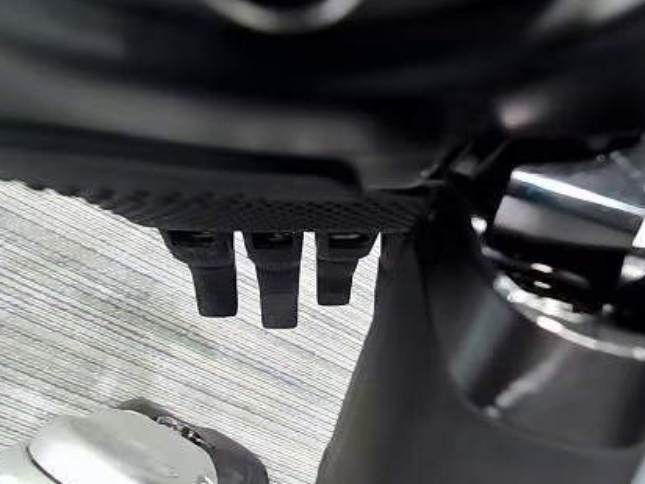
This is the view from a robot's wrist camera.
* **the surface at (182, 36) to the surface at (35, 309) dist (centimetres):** 55
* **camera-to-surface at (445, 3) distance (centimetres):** 5
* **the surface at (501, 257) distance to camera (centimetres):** 6
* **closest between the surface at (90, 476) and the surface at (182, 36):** surface at (182, 36)
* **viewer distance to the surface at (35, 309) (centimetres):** 50
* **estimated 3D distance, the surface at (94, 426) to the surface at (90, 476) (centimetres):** 4
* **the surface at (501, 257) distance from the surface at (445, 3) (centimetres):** 3
